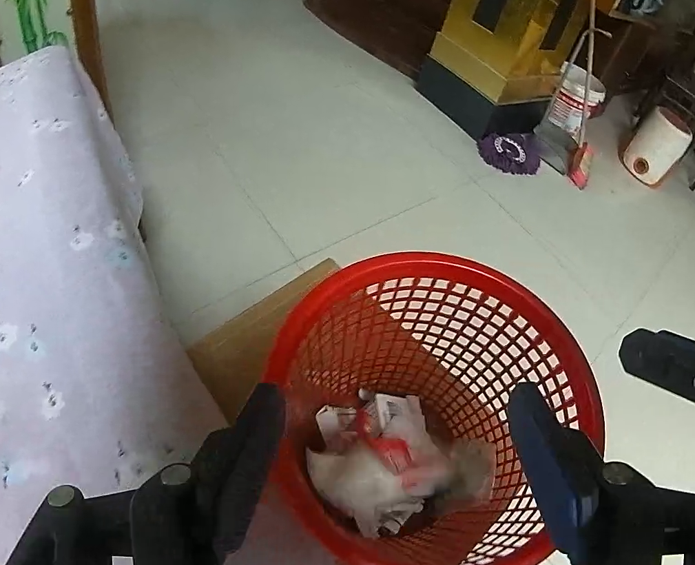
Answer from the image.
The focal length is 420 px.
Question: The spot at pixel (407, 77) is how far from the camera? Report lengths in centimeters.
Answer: Approximately 200cm.

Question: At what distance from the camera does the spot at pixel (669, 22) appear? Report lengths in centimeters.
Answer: It's about 228cm away.

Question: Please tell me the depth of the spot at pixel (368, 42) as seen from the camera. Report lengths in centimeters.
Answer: Roughly 211cm.

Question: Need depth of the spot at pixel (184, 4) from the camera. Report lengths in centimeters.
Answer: 238cm or so.

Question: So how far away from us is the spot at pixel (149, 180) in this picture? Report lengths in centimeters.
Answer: Approximately 136cm.

